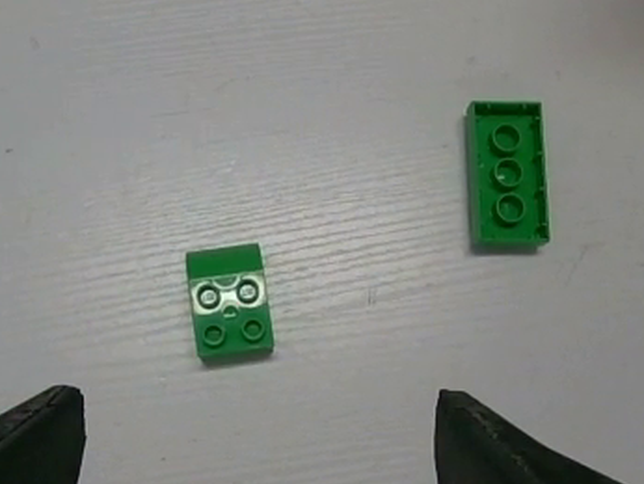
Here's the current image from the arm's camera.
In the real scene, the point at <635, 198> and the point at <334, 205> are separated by 13.8 centimetres, point to point.
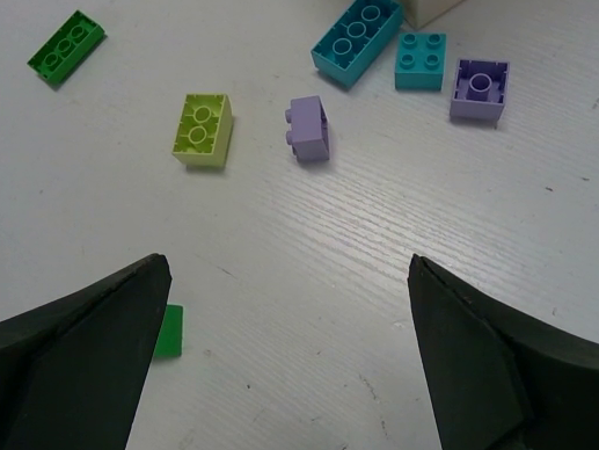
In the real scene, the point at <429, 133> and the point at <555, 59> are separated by 9.8 centimetres, point to point.
